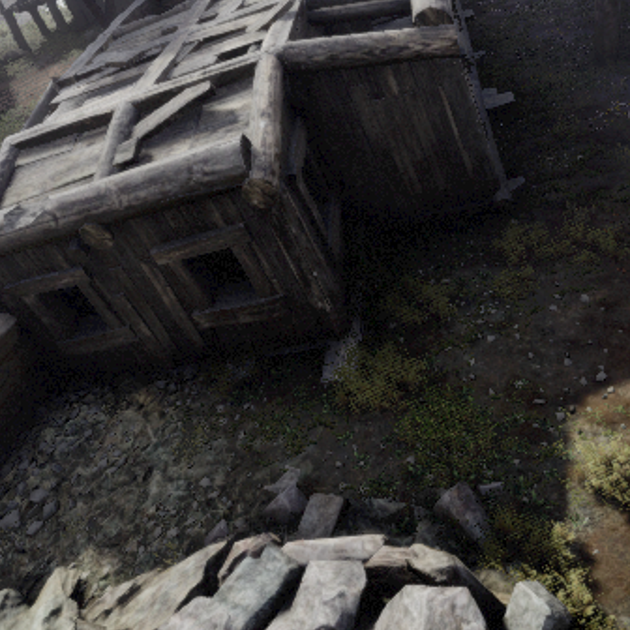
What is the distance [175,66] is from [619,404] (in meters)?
7.84

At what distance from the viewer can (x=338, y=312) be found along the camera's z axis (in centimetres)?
792

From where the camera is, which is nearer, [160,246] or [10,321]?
[160,246]

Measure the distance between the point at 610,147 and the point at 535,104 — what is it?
222cm

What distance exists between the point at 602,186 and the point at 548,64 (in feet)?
14.9

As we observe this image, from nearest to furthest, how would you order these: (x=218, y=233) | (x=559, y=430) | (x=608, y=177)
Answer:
(x=559, y=430)
(x=218, y=233)
(x=608, y=177)

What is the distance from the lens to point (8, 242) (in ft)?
24.9

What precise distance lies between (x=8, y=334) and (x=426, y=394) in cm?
563

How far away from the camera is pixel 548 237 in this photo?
846 centimetres

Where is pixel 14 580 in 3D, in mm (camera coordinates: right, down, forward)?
(-3501, 3044, 7318)

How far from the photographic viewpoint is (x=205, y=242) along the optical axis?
23.6ft

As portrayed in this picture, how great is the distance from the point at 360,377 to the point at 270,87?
12.6ft

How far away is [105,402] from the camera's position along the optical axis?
355 inches

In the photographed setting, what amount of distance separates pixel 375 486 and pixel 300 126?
184 inches

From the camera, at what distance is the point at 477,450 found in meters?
6.57

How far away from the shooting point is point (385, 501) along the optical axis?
6.47m

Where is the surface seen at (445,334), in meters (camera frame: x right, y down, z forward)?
(1.69, 0.22, 7.83)

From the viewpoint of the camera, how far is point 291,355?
27.6ft

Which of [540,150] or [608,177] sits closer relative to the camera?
[608,177]

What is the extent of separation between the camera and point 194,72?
28.9 ft

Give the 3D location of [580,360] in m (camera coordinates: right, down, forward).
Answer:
(3.04, 0.49, 6.95)

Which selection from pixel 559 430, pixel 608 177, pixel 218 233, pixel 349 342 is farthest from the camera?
pixel 608 177

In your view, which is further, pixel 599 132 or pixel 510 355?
pixel 599 132
